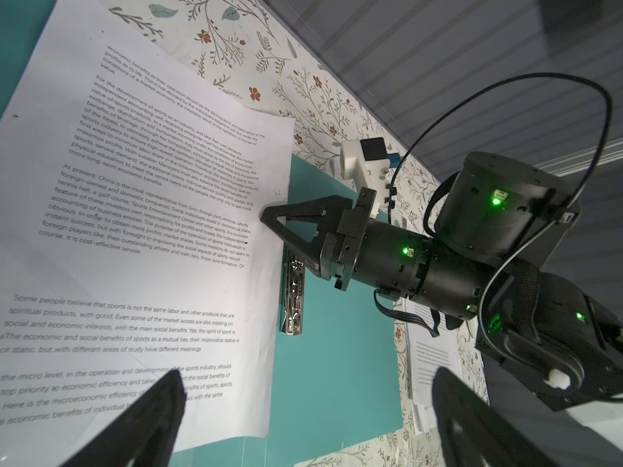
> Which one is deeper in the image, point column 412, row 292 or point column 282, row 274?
point column 282, row 274
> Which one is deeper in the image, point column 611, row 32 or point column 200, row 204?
point column 611, row 32
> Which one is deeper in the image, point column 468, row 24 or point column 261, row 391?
point column 468, row 24
